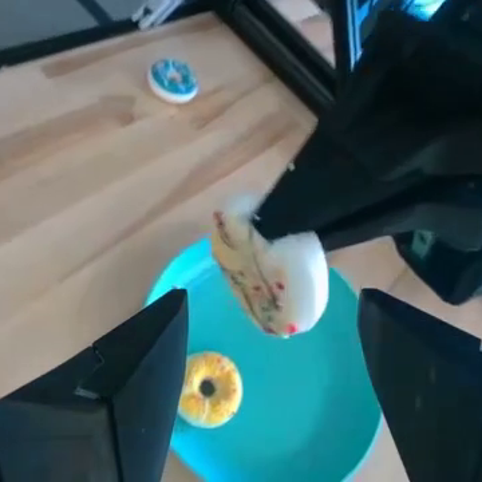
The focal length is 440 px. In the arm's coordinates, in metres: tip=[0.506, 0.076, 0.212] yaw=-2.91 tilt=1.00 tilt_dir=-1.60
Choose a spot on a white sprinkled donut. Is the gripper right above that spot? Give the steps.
White sprinkled donut: pixel (272, 276)
Where the gripper would land: (133, 444)
Offset right in the image ≈ 0.005 m
Offset up in the image ≈ 0.019 m
Image right, in the arm's axes = (cos(yaw), sin(yaw)) = (cos(-2.91), sin(-2.91)) = (-0.973, -0.230)
Image up, in the arm's axes = (-sin(yaw), cos(yaw)) = (0.230, -0.973)
Move = offset right × image right + offset up × image up = 0.005 × (-0.973, -0.230) + 0.019 × (0.230, -0.973) = (0.000, -0.020) m
Goal = tip + move = (0.506, 0.076) + (0.000, -0.020) = (0.506, 0.056) m
Length of the move = √(0.000² + (-0.020)²) = 0.02000 m
Lined up (within 0.02 m)? 0.02000 ≥ 0.02, so no
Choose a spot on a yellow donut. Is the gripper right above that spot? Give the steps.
Yellow donut: pixel (208, 386)
Where the gripper would land: (133, 444)
Offset right in the image ≈ 0.044 m
Offset up in the image ≈ 0.038 m
Image right, in the arm's axes = (cos(yaw), sin(yaw)) = (cos(-2.91), sin(-2.91)) = (-0.973, -0.230)
Image up, in the arm's axes = (-sin(yaw), cos(yaw)) = (0.230, -0.973)
Move = offset right × image right + offset up × image up = 0.044 × (-0.973, -0.230) + 0.038 × (0.230, -0.973) = (-0.034, -0.047) m
Goal = tip + move = (0.506, 0.076) + (-0.034, -0.047) = (0.472, 0.029) m
Length of the move = √((-0.034)² + (-0.047)²) = 0.058 m
Lined up (within 0.02 m)? 0.058 ≥ 0.02, so no
